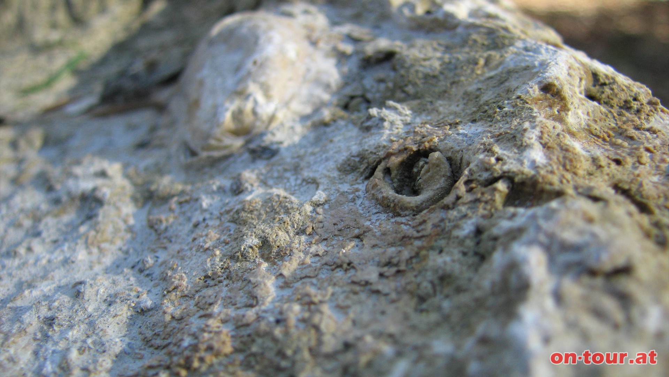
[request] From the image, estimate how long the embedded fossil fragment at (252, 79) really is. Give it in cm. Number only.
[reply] 5.0
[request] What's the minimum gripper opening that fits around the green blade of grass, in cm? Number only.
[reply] 0.4
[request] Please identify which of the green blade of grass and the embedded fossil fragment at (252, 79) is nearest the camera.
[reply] embedded fossil fragment
